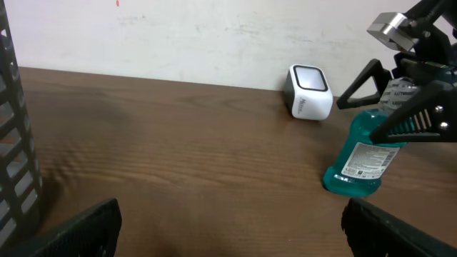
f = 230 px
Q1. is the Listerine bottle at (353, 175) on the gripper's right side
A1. yes

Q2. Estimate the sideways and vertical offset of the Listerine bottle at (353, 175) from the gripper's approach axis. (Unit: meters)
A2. 0.170 m right, 0.127 m down

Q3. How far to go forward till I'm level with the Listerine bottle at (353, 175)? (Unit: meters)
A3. 0.188 m

